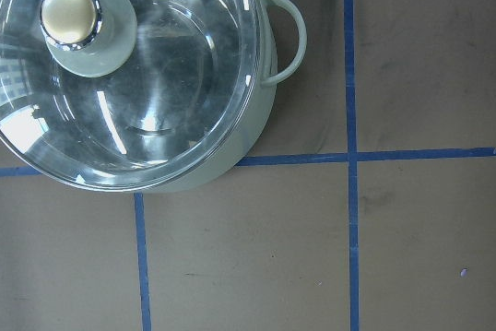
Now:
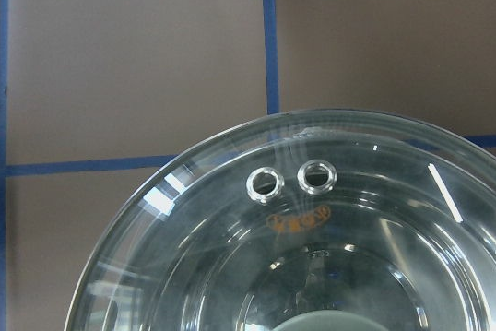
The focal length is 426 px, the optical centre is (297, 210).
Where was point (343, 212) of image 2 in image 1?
out of view
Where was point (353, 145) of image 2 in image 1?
out of view
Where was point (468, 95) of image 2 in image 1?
out of view
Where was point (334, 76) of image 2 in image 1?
out of view
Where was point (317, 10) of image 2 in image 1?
out of view
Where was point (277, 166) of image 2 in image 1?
out of view
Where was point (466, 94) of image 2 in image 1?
out of view
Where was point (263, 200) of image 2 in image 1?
out of view
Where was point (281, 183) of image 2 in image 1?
out of view
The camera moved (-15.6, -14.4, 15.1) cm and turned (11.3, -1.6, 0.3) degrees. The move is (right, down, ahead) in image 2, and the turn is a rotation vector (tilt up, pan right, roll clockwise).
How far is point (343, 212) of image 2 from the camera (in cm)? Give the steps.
Match in image 1: out of view, so can't triangulate
Depth ≈ 25.5 cm
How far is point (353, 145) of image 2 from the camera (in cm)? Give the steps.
Match in image 1: out of view, so can't triangulate
Depth ≈ 22.6 cm
